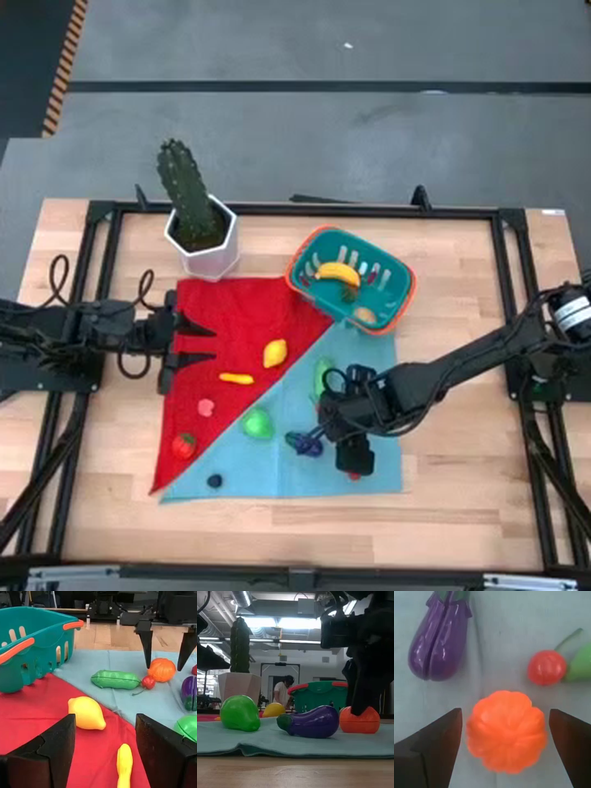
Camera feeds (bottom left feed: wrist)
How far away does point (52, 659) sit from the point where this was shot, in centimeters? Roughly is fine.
34 centimeters
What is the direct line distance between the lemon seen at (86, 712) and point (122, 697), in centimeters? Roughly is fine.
9 centimeters
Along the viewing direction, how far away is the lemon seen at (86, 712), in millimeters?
233 millimeters
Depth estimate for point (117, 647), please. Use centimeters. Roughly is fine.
47 centimeters
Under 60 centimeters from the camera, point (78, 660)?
yes
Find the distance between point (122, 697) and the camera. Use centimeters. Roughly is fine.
30 centimeters
